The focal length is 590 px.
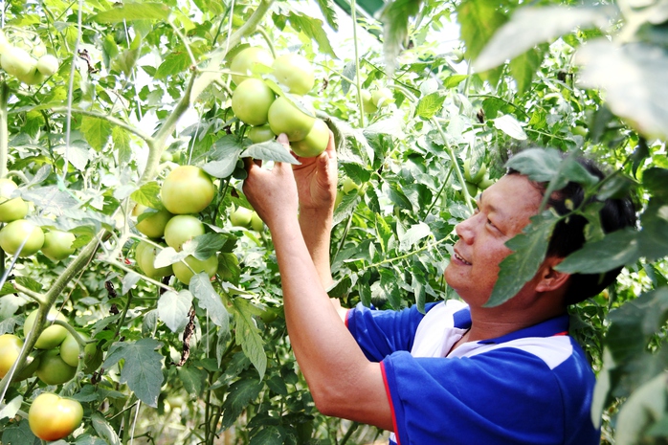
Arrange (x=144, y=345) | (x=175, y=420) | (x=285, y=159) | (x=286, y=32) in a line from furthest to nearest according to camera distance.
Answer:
(x=175, y=420)
(x=286, y=32)
(x=144, y=345)
(x=285, y=159)

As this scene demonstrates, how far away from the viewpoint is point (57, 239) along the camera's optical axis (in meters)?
1.18

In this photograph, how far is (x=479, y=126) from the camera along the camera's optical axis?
1.75 m

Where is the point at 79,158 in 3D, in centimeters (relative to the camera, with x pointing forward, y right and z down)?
(126, -54, -14)

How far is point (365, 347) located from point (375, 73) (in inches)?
31.7

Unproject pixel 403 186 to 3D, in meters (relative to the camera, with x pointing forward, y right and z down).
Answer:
(1.46, 0.17, -0.09)

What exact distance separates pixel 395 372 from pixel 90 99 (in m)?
0.76

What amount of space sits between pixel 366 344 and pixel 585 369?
0.55m

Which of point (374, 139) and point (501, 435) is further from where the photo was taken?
point (374, 139)

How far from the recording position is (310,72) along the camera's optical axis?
97 centimetres

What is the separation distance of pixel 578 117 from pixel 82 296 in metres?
1.89

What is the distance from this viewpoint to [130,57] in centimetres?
106

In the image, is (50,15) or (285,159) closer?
(285,159)

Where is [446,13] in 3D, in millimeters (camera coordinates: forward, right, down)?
(1880, 359, -666)

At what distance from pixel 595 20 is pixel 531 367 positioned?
34.2 inches

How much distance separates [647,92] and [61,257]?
1188 mm

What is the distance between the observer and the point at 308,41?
3.91ft

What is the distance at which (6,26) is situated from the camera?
1312 mm

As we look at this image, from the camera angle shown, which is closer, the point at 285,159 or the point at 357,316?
the point at 285,159

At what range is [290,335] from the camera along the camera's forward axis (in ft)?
3.69

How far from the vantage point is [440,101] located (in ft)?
4.35

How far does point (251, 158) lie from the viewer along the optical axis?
3.38ft

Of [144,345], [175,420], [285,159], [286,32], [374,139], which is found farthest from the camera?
[175,420]
